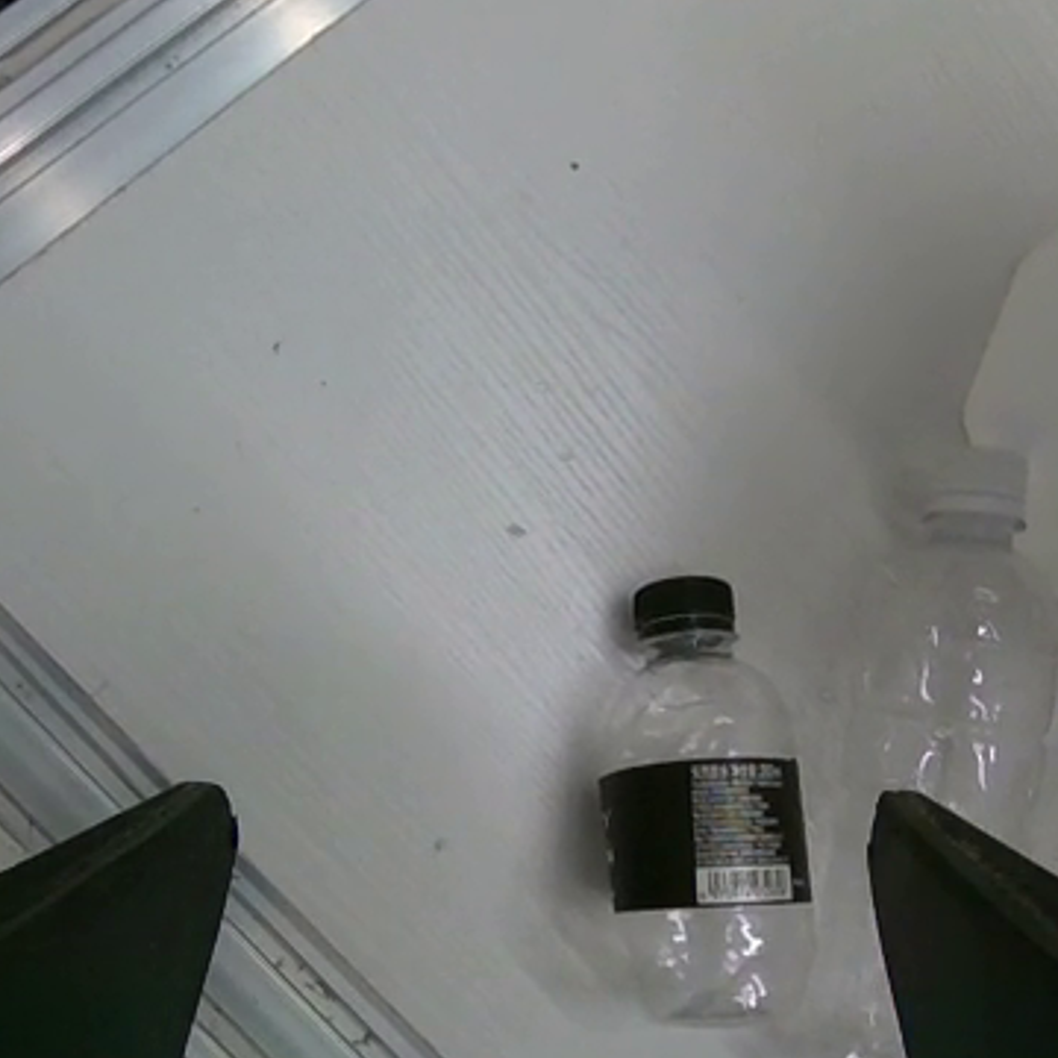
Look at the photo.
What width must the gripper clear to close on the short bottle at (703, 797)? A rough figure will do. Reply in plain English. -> Just about 0.06 m.
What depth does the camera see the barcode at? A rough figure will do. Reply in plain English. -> That's 0.32 m.
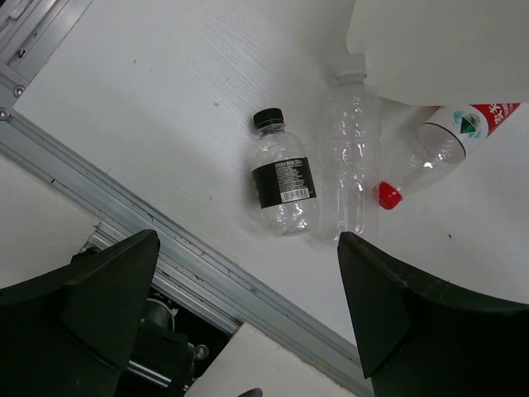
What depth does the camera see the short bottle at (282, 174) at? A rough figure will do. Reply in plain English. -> That's 0.32 m.
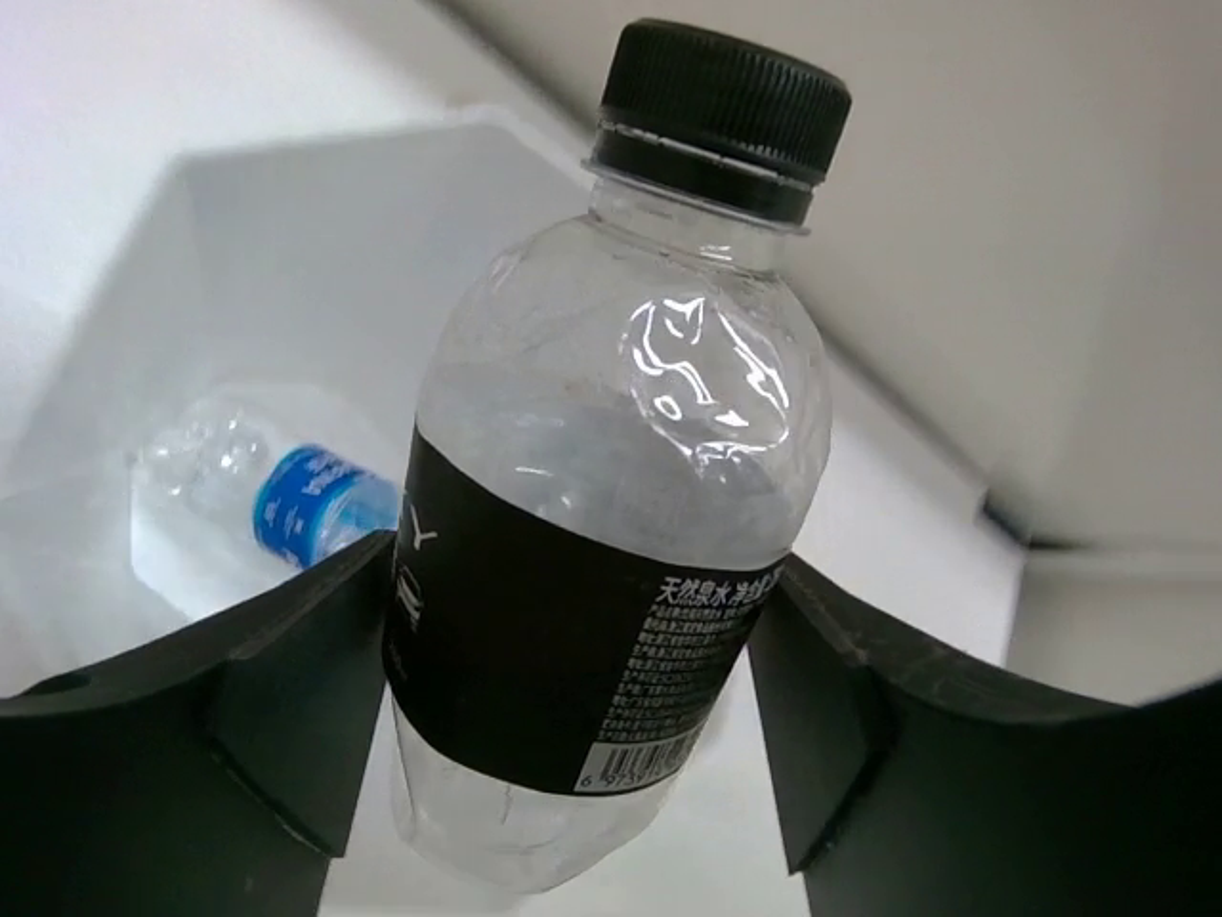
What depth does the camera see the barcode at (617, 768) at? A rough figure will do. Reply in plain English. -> That's 0.11 m.
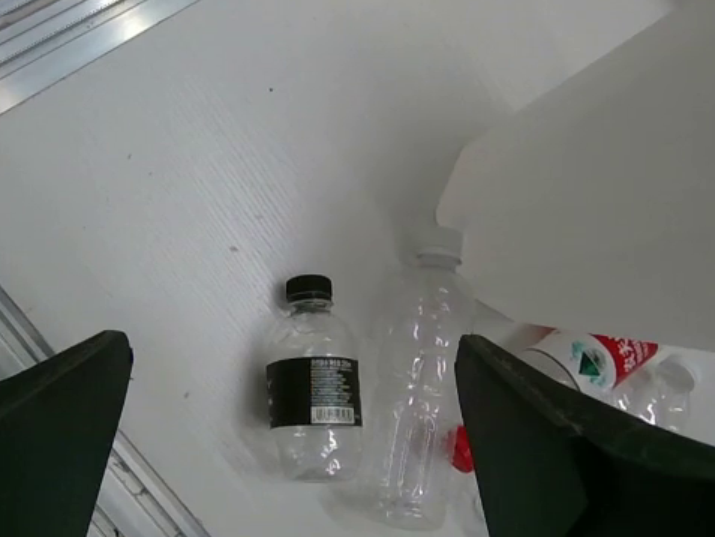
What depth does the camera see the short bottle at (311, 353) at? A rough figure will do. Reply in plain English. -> That's 0.37 m.
